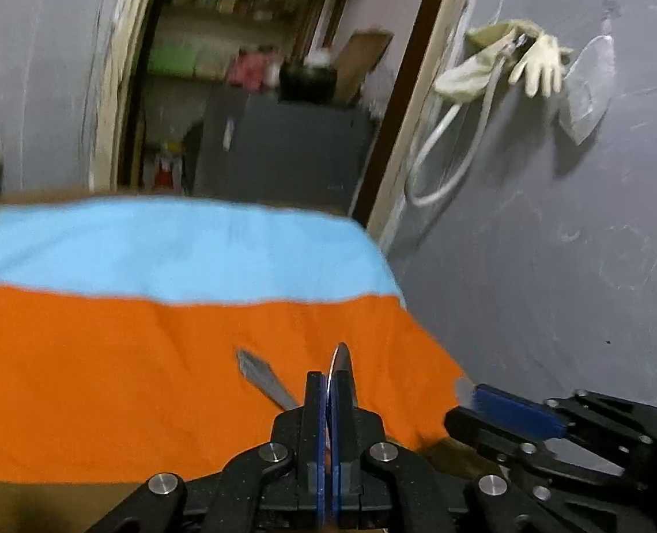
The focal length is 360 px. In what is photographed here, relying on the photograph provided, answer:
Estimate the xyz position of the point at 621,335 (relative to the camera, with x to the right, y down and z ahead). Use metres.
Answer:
(0.559, 0.119, 0.491)

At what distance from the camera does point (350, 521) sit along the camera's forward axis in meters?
0.06

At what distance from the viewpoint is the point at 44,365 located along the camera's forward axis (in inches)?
6.20

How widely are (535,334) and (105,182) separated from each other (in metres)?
0.96

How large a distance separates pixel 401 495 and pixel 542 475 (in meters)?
0.10

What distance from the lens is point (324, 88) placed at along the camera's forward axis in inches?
46.46

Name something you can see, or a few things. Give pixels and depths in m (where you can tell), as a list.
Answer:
- orange cloth [90, 381]: 0.165 m
- looped white hose [447, 156]: 0.874 m
- open doorway [263, 47]
- grey wall [637, 190]

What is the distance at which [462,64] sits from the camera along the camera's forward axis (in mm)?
760

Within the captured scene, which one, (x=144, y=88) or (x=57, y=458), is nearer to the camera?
(x=57, y=458)

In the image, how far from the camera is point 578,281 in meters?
0.59

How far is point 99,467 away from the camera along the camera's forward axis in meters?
0.12

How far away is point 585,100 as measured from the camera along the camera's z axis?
19.14 inches

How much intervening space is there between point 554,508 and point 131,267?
12.57 inches

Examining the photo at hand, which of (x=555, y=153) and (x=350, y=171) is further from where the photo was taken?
(x=350, y=171)

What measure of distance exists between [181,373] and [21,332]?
0.394ft

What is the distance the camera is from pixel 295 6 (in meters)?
1.61

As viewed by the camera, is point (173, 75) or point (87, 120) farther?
point (173, 75)

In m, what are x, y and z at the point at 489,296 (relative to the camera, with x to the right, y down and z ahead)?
(0.388, 0.068, 0.788)
